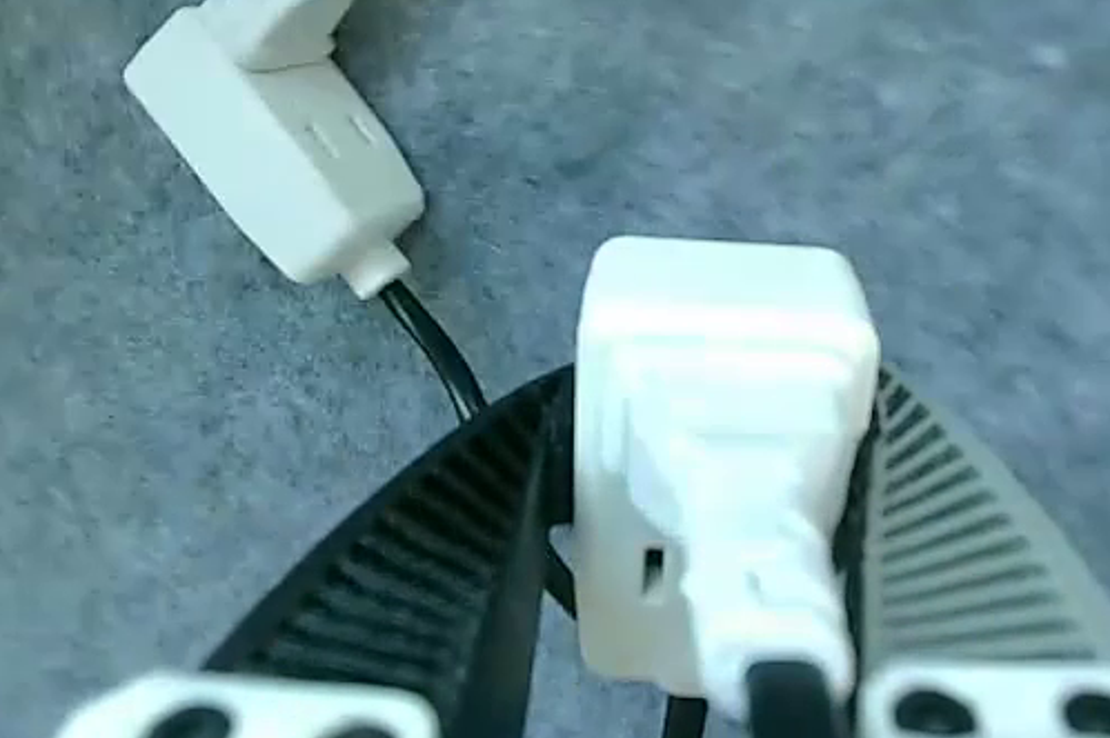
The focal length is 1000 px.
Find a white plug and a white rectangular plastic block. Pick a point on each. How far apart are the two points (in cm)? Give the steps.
White plug: pixel (726, 356), depth: about 10.8 cm
White rectangular plastic block: pixel (285, 145), depth: about 17.3 cm
Difference in the image plane: about 7.8 cm
Depth difference = 17.3 - 10.8 = 6.5 cm
Distance = sqrt(difference in the image plane^2 + depth difference^2) = sqrt(7.8^2 + 6.5^2) = 10.2 cm
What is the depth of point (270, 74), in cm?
17.3
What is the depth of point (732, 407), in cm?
10.8
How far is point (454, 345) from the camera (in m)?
0.195
